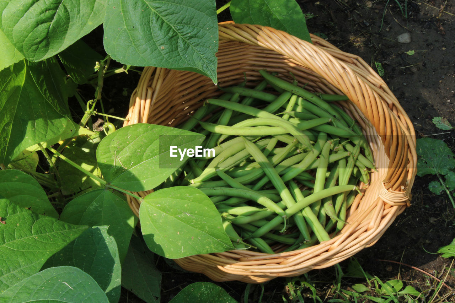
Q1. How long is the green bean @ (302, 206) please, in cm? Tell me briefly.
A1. Estimated 13.2 centimetres.

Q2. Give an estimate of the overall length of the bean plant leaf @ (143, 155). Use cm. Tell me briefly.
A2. Roughly 11.2 centimetres at its longest.

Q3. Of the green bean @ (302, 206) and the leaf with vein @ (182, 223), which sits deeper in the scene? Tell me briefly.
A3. The green bean is deeper.

